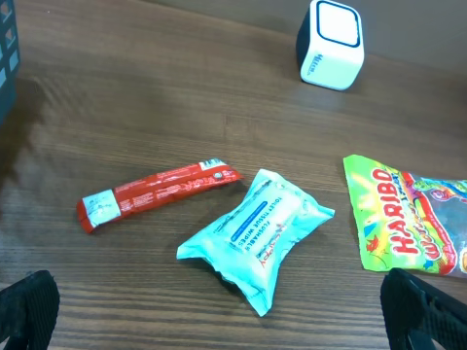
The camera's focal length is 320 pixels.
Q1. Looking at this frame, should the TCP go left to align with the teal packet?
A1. No

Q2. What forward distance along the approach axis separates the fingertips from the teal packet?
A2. Approximately 13.6 centimeters

